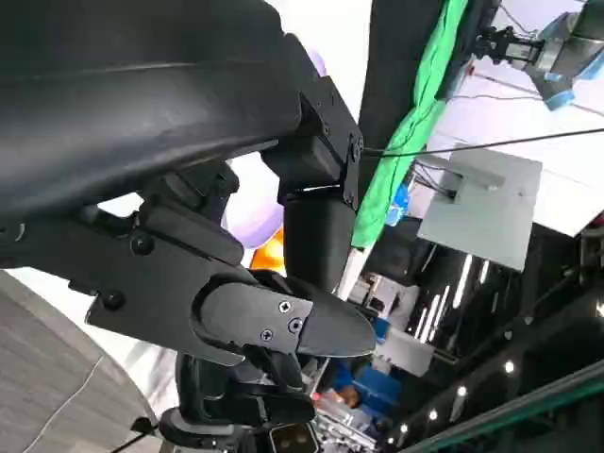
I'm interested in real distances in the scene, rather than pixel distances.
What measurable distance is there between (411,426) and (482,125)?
3.906 m

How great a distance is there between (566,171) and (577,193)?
0.144 m

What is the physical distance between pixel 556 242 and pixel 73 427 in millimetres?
4181

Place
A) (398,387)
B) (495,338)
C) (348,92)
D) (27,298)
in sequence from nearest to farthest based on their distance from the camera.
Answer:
1. (348,92)
2. (27,298)
3. (495,338)
4. (398,387)

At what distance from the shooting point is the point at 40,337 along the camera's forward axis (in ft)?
3.509

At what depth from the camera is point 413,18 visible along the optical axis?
1.766 feet

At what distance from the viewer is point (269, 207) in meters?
0.430

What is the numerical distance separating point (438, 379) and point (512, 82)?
12.995ft

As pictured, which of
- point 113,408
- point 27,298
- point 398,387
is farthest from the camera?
point 398,387

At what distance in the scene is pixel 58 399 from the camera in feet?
4.060

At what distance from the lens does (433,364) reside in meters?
4.720

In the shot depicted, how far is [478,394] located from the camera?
12.013 ft

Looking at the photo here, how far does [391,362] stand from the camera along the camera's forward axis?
4749 millimetres

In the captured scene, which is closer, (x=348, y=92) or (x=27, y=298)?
(x=348, y=92)

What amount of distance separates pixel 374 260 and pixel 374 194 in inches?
55.37

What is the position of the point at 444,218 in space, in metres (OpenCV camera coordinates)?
(0.471, -0.032, 1.266)

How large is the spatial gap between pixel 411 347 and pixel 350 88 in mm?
4761

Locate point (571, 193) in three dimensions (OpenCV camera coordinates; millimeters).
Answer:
(1339, -173, 1861)

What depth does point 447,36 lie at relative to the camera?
0.638 meters

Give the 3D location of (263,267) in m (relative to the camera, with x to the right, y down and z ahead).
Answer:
(-0.054, 0.050, 0.468)

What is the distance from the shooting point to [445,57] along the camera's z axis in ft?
2.416

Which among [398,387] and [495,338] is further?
[398,387]
